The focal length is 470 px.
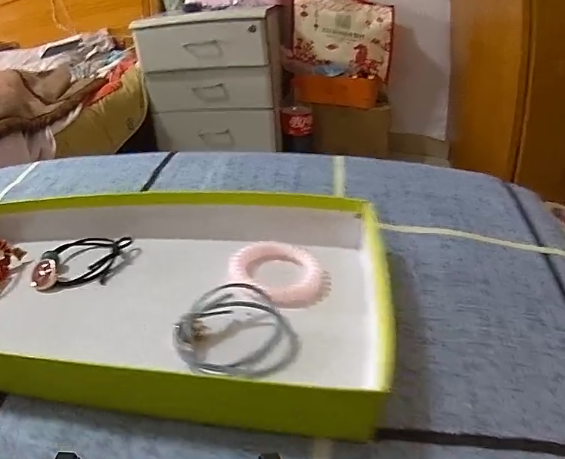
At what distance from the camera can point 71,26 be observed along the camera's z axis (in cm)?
161.3

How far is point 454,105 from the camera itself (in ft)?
5.156

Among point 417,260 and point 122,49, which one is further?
point 122,49

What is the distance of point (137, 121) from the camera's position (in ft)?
4.403

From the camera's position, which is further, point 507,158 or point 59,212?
point 507,158

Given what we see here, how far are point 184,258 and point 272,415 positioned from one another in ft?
0.458

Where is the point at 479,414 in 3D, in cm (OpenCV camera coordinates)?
(9.4, 7.5, 18.7)

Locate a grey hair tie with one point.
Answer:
(235, 333)

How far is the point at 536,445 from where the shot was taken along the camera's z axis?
0.559 ft

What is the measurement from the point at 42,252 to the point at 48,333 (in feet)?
0.311

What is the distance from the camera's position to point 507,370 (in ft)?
0.686

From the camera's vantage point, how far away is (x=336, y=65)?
1.546 meters

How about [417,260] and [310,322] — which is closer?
[310,322]

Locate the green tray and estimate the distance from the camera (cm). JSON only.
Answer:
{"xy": [136, 391], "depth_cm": 17.0}

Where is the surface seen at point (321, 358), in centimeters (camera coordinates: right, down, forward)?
(2.0, 5.9, 21.4)

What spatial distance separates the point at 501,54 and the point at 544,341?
99.4cm

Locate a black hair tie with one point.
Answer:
(85, 262)

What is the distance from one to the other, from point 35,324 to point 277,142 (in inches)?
49.83

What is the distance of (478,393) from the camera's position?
0.196m

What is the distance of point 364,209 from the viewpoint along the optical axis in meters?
0.281

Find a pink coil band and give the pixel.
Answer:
(280, 272)
